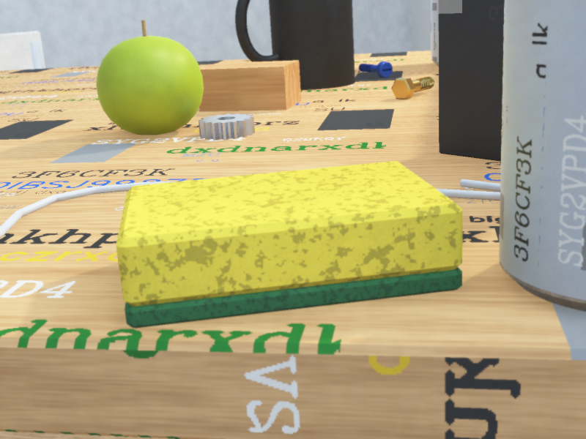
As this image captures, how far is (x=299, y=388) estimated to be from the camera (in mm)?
194

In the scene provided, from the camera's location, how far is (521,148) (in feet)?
0.66

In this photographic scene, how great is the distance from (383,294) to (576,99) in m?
0.07

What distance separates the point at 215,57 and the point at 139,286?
363.7cm

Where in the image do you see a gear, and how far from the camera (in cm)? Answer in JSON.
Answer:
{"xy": [226, 126], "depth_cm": 46.4}

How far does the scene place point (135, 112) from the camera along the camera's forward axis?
465 mm

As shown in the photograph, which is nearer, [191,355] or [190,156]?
[191,355]

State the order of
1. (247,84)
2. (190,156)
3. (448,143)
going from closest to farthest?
(448,143) → (190,156) → (247,84)

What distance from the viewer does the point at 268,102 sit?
22.31 inches

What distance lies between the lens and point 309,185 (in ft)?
0.79

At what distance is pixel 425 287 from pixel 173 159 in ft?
0.76

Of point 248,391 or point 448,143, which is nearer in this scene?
point 248,391

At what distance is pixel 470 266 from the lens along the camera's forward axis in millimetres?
236

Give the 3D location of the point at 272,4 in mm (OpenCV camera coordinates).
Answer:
(-18, -189, 668)

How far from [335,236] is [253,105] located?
1.233 feet

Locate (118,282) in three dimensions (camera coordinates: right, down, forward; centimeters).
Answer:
(-5.5, 2.0, 24.1)

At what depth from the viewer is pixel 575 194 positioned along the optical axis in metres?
0.19

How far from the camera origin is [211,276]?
0.20m
